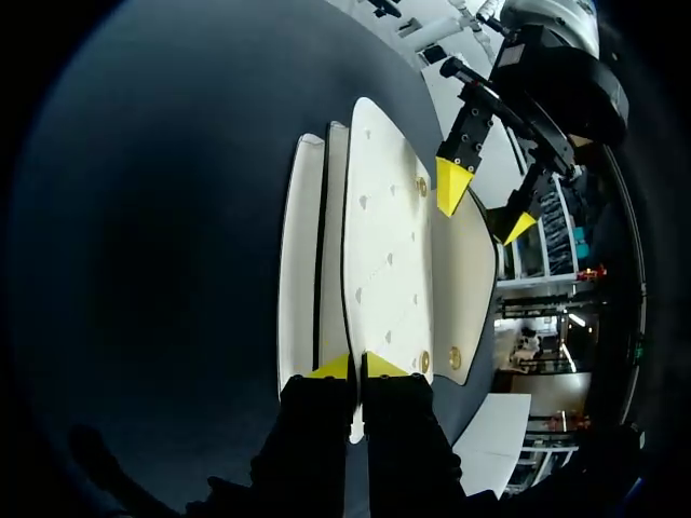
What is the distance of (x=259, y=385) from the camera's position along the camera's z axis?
0.371ft

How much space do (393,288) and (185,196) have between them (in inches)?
5.21

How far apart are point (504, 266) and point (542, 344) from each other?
86.32 inches

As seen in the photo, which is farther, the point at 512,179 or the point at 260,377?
the point at 512,179

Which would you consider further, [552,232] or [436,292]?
[552,232]

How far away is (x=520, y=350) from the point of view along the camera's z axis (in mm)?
3196

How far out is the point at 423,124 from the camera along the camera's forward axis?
35.1 centimetres

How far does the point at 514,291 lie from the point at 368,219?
2.799 m

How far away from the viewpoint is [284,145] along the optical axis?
14.2cm

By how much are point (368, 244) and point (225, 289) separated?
81mm

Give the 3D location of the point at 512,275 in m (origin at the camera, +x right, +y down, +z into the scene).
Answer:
(1.730, 0.092, 2.128)

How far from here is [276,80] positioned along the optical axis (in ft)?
0.450

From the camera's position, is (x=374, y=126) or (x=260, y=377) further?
(x=374, y=126)

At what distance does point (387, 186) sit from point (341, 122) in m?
0.106

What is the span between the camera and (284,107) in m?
0.143

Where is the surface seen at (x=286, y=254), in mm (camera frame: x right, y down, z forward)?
(-44, -8, 136)

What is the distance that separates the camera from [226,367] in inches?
3.97

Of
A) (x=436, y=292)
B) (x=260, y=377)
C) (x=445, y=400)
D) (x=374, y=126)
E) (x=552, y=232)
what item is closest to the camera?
(x=260, y=377)

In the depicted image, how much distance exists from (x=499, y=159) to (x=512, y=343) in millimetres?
4234

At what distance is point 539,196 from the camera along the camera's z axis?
14.8 cm

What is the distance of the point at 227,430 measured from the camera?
9.1cm

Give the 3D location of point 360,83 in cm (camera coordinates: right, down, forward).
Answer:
(0.3, -23.6, 22.3)

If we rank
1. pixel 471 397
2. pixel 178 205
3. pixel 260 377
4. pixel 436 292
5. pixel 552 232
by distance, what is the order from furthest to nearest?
pixel 552 232
pixel 471 397
pixel 436 292
pixel 260 377
pixel 178 205
